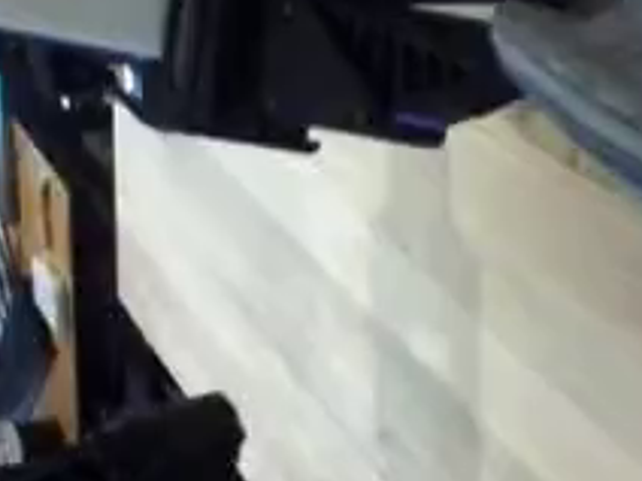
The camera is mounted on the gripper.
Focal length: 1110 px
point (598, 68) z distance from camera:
27.5 cm
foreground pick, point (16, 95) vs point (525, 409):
point (525, 409)
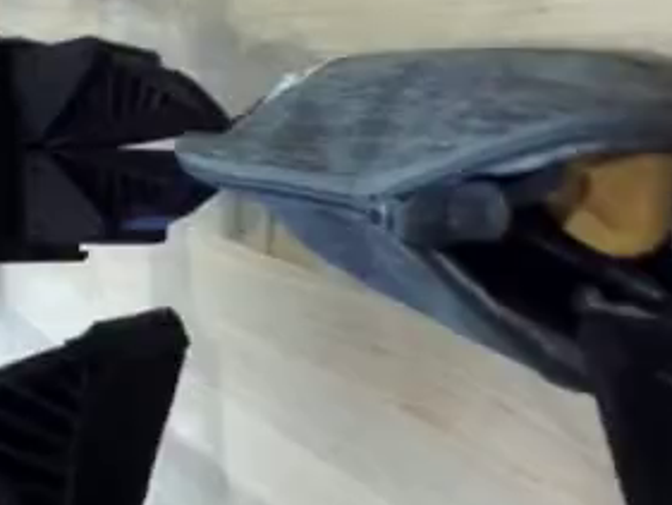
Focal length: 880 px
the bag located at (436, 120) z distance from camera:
24.9 cm
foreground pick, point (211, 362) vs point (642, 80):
point (642, 80)
